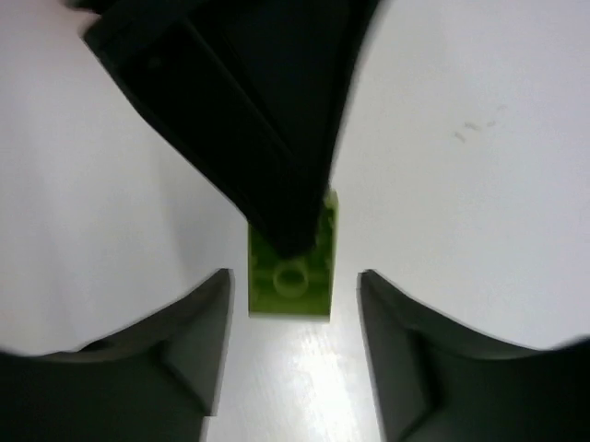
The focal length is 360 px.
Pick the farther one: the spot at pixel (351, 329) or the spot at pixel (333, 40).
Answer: spot at pixel (351, 329)
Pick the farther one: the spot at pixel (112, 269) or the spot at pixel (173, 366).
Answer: spot at pixel (112, 269)
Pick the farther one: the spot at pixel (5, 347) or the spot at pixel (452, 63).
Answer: spot at pixel (452, 63)
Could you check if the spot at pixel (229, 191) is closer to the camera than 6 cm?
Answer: No.
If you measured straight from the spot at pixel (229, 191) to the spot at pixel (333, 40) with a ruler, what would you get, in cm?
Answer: 5.3
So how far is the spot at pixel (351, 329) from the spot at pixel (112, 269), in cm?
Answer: 21.7
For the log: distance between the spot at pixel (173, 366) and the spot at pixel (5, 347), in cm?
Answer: 32.1
